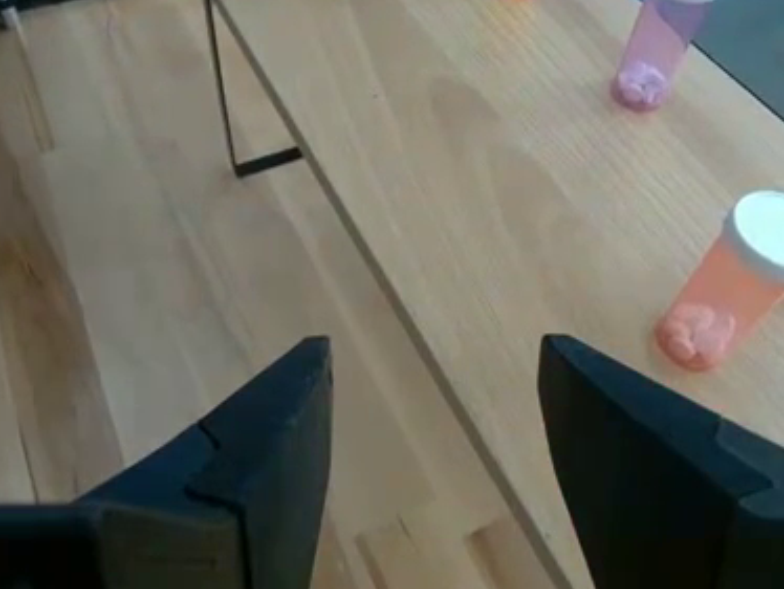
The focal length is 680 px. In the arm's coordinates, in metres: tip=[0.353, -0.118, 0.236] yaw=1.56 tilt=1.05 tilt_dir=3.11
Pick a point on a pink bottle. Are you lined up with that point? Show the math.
Pink bottle: pixel (772, 252)
Where the gripper would land if it went straight down: below the image
Gap right in the image ≈ 0.089 m
Gap up in the image ≈ 0.053 m
Image right, in the arm's axes = (cos(yaw), sin(yaw)) = (cos(1.56), sin(1.56)) = (0.011, 1.000)
Image up, in the arm's axes = (-sin(yaw), cos(yaw)) = (-1.000, 0.011)
Move = gap right × image right + gap up × image up = 0.089 × (0.011, 1.000) + 0.053 × (-1.000, 0.011) = (-0.052, 0.090) m
New position = tip + move = (0.353, -0.118) + (-0.052, 0.090) = (0.301, -0.028) m
Length of the move = √((-0.052)² + 0.090²) = 0.104 m
Lined up (within 0.02 m)? 0.104 ≥ 0.02, so no
